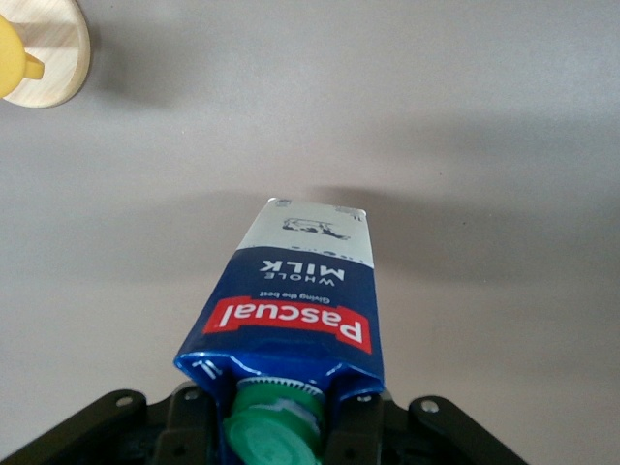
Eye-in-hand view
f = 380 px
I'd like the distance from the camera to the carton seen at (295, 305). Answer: about 12.6 cm
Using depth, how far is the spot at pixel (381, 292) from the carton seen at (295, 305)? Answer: about 31.2 cm
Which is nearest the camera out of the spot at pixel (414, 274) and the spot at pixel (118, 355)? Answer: the spot at pixel (414, 274)
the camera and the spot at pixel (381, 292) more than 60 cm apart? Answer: no
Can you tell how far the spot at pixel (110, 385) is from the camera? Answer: about 50.4 cm
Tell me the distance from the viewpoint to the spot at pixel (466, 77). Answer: about 34.7 cm
